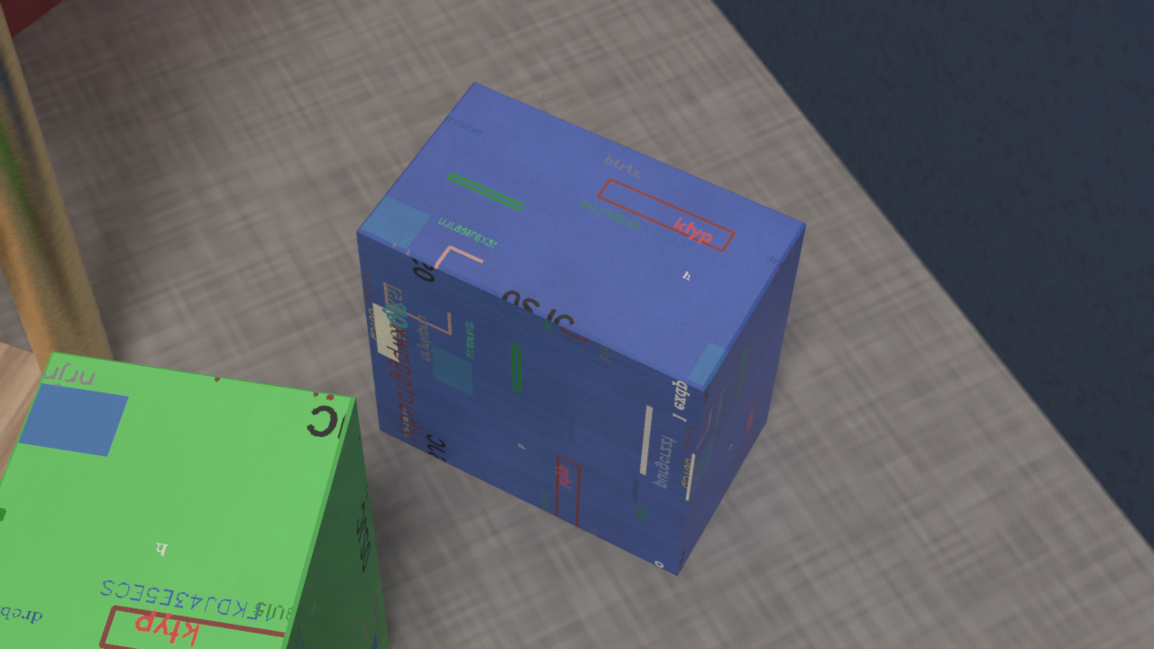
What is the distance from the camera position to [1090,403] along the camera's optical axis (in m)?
0.706

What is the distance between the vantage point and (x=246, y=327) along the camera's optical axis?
1.740ft

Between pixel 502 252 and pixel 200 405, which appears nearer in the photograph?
pixel 200 405

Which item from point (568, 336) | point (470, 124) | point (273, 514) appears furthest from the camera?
point (470, 124)

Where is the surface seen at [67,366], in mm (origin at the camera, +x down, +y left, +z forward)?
(8, 103, 376)

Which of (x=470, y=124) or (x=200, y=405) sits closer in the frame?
(x=200, y=405)

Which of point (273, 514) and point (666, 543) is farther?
point (666, 543)

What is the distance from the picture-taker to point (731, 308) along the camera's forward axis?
0.427 metres

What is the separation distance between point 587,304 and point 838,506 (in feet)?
0.374

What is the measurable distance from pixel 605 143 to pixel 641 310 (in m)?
0.051

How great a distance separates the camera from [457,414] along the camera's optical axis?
1.578 ft

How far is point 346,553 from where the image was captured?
38.9cm

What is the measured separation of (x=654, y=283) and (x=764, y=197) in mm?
140

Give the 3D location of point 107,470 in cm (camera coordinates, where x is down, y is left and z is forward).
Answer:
(2.8, 9.1, 36.2)

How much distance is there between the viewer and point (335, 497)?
368 mm

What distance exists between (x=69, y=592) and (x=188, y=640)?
0.082ft

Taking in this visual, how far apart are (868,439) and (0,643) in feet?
0.838

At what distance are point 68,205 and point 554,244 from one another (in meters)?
0.188

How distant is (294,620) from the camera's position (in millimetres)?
346

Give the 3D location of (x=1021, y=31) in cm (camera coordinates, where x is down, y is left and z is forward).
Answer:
(-10.3, -15.5, 65.2)

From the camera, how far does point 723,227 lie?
1.446ft

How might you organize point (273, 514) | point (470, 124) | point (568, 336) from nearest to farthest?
point (273, 514) → point (568, 336) → point (470, 124)

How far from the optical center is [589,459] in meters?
0.464
